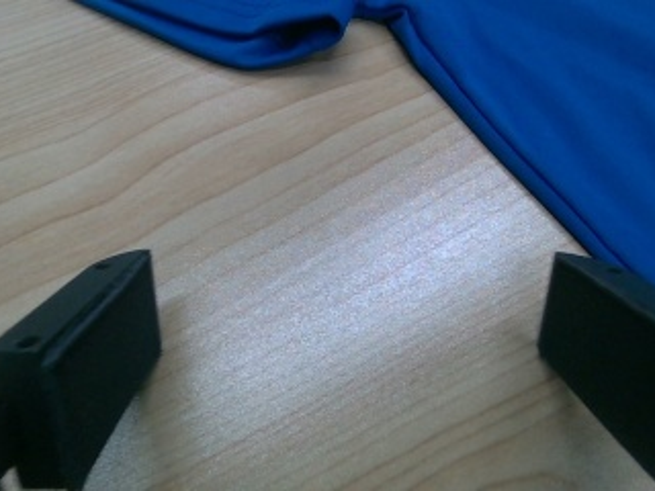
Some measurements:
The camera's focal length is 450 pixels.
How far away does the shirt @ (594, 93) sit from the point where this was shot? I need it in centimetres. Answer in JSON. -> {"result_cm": 13.7}
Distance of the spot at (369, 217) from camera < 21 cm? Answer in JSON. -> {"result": true}
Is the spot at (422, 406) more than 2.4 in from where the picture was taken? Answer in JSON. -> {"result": true}
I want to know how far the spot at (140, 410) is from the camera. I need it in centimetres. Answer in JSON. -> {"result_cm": 9.3}
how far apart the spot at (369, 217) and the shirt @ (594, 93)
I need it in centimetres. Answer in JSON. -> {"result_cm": 8.4}
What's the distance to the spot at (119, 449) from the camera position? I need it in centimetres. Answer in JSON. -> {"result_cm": 8.9}
